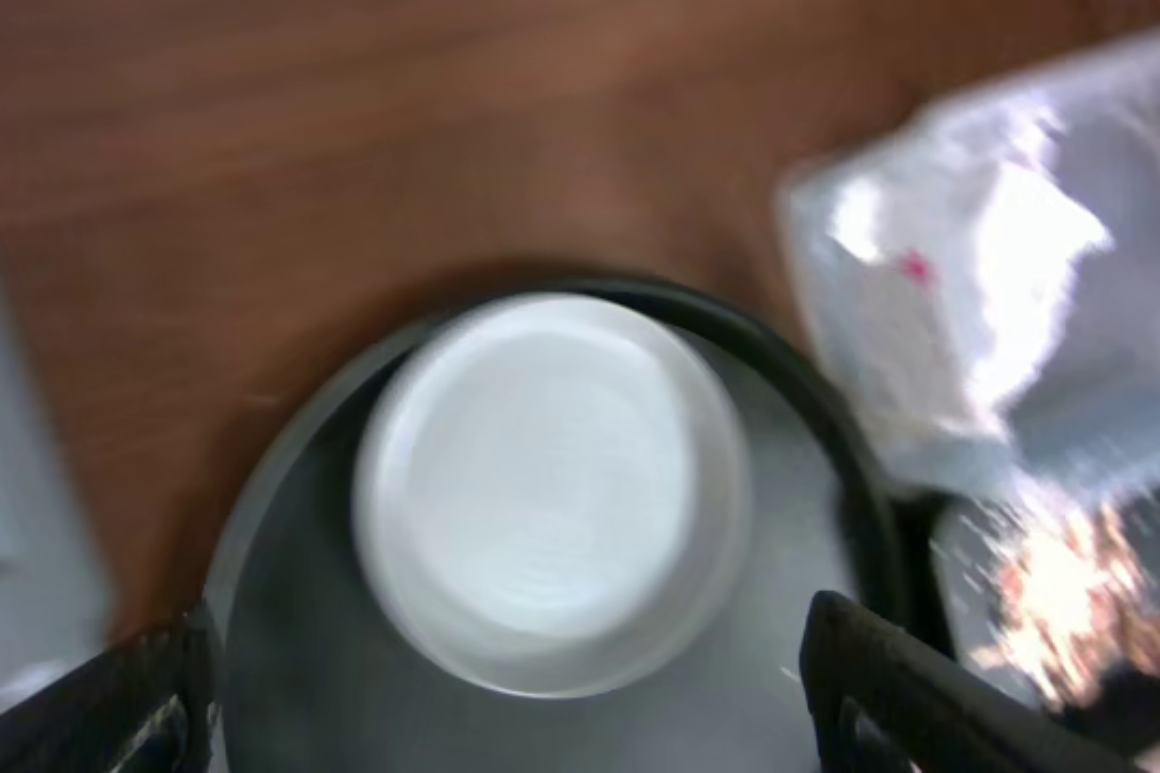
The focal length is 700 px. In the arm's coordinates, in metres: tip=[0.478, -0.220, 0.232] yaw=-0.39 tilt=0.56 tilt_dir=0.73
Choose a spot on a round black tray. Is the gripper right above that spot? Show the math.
Round black tray: at (340, 705)
Going straight down, the gripper lands at: (382, 485)
Gap right in the image ≈ -0.017 m
Gap up in the image ≈ -0.102 m
Image right, in the arm's axes = (cos(yaw), sin(yaw)) = (cos(-0.39), sin(-0.39)) = (0.925, -0.380)
Image up, in the arm's axes = (-sin(yaw), cos(yaw)) = (0.380, 0.925)
Move = gap right × image right + gap up × image up = -0.017 × (0.925, -0.380) + (-0.102) × (0.380, 0.925) = (-0.054, -0.088) m
Target = tip + move = (0.478, -0.220) + (-0.054, -0.088) = (0.424, -0.308) m
Length of the move = √((-0.054)² + (-0.088)²) = 0.103 m
Lined up (within 0.02 m)? 0.103 ≥ 0.02, so no
